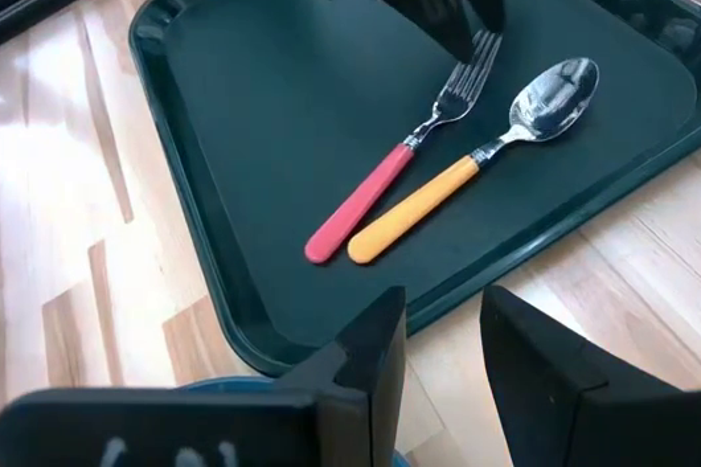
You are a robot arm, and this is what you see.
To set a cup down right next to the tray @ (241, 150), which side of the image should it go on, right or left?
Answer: left
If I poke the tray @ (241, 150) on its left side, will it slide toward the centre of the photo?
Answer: yes
